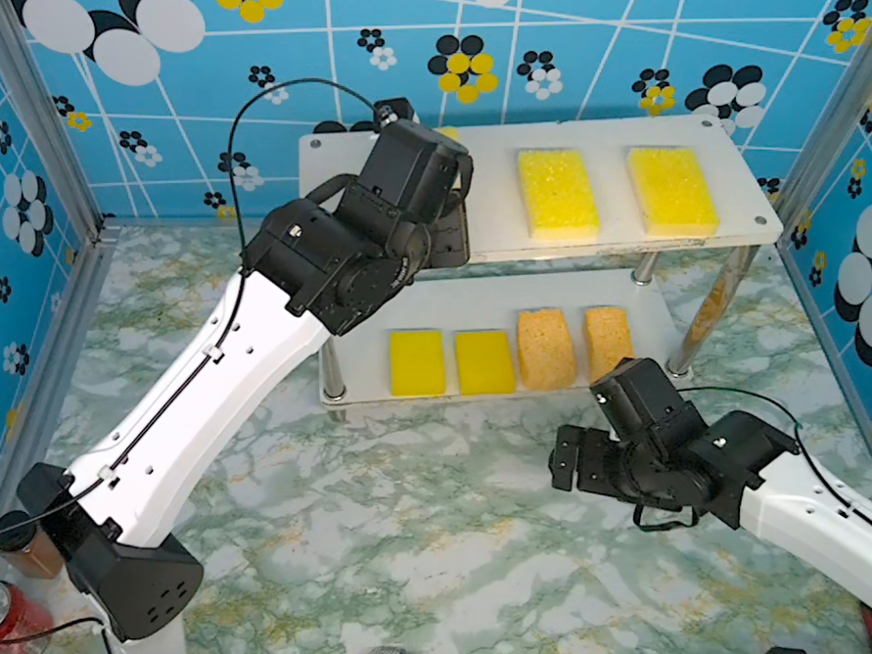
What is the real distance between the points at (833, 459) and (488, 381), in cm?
46.9
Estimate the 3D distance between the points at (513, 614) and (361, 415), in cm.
31.6
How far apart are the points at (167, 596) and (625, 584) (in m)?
0.58
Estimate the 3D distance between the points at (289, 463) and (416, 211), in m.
0.55
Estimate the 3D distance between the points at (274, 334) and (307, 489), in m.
0.53
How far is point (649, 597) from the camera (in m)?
0.84
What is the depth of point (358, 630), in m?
0.83
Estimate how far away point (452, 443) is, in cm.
97.4
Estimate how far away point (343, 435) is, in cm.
97.9
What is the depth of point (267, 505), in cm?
92.3
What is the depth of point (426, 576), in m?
0.86
